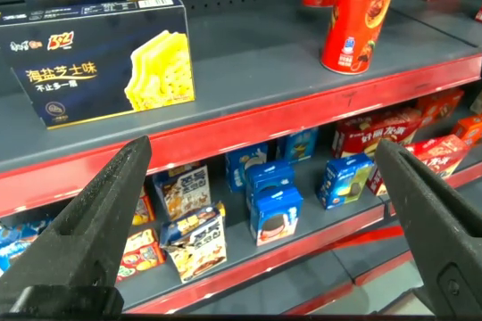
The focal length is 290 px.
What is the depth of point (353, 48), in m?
0.359
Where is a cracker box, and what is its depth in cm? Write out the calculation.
Position in the image: (95, 56)
Edge pixels: (14, 72), (188, 53)
Span in the image = sqrt((188 - 14)^2 + (72 - 53)^2) = 175 px
Physical span ≈ 15.3 cm
Depth = focal length * physical span / span in the image = 290 * 15.3 / 175 = 25.4 cm
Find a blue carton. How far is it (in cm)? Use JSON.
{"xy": [348, 169], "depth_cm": 64.5}
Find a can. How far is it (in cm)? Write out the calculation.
Position in the image: (358, 14)
Edge pixels: (329, 27), (375, 39)
Span in the image = sqrt((375 - 329)^2 + (39 - 27)^2) = 48 px
Physical span ≈ 5.7 cm
Depth = focal length * physical span / span in the image = 290 * 5.7 / 48 = 34.4 cm
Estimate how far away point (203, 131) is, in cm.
31.1
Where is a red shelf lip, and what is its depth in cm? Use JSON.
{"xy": [19, 190], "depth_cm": 26.4}
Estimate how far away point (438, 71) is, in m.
0.421
